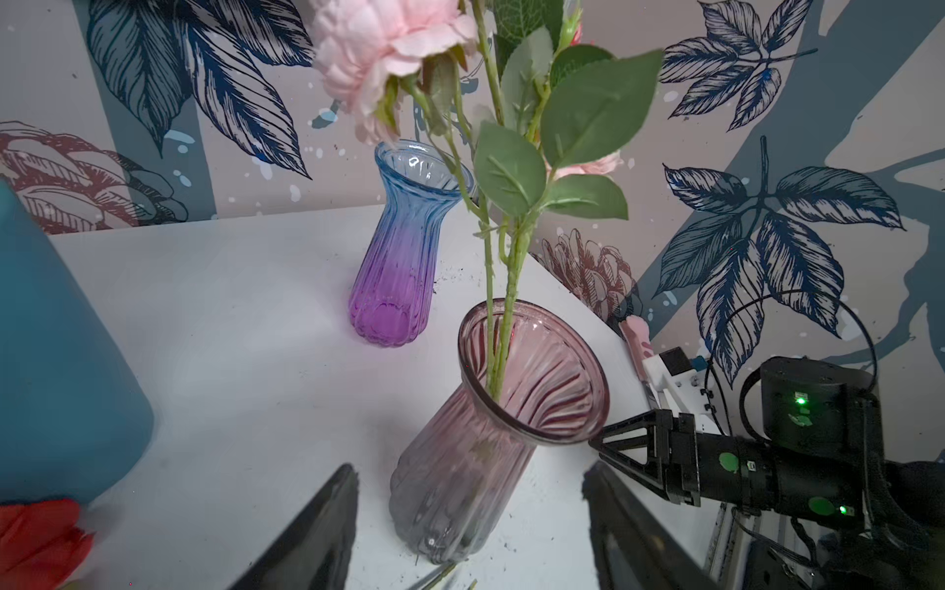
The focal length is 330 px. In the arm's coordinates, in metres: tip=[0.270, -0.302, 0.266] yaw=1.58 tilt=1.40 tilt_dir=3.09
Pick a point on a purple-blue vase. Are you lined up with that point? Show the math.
Purple-blue vase: at (392, 291)
Going straight down, the gripper lands: below the picture
Offset right in the picture ≈ -0.035 m
Offset up in the picture ≈ 0.263 m
Picture right, in the arm's axes = (cos(yaw), sin(yaw)) = (cos(1.58), sin(1.58)) = (-0.009, 1.000)
Picture up, in the arm's axes = (-sin(yaw), cos(yaw)) = (-1.000, -0.009)
Move = offset right * picture right + offset up * picture up = -0.035 * (-0.009, 1.000) + 0.263 * (-1.000, -0.009) = (-0.263, -0.037) m
New position = tip + move = (0.270, -0.302) + (-0.263, -0.037) = (0.007, -0.339) m
Length of the move = sqrt((-0.263)^2 + (-0.037)^2) = 0.266 m
Lined up (within 0.02 m)? 0.266 >= 0.02, so no
